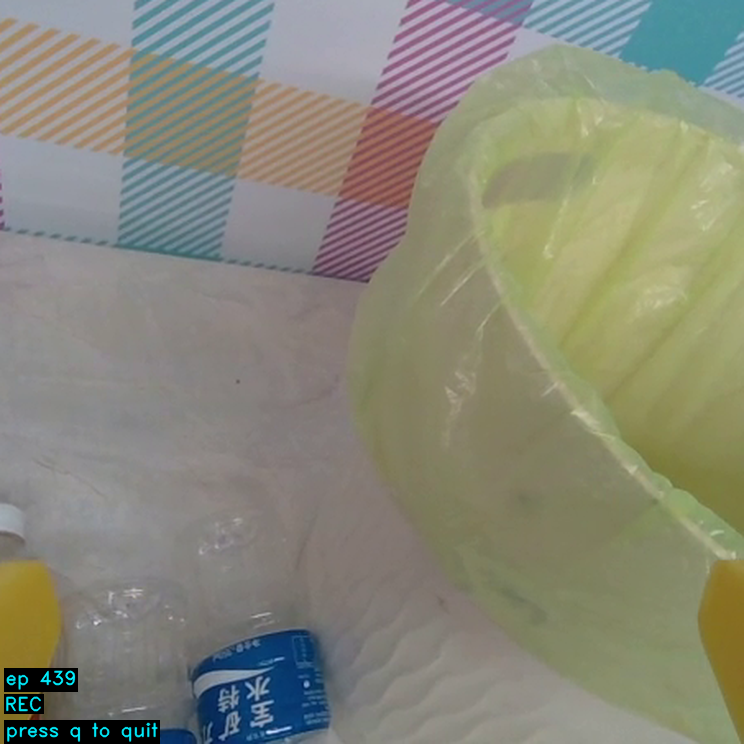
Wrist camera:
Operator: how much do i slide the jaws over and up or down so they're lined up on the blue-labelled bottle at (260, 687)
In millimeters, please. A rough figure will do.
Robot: Left 54 mm, down 204 mm.
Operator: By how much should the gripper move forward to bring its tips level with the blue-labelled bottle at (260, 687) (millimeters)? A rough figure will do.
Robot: 135 mm.
